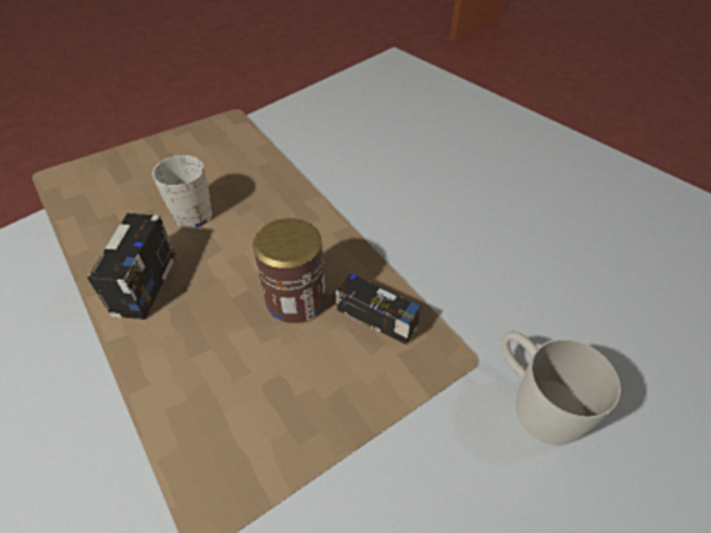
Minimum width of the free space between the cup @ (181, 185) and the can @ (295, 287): 15.0 cm
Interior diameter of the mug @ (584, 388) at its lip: 8.0 cm
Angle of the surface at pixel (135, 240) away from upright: 89 deg
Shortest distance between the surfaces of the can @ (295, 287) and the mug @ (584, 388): 21.0 cm
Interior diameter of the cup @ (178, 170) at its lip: 6.1 cm
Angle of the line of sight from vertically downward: 41 deg
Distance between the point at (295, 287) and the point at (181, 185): 22.2 cm
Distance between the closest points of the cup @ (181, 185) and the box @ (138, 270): 4.6 cm
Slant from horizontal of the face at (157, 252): 90 deg
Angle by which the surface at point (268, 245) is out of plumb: 90 deg
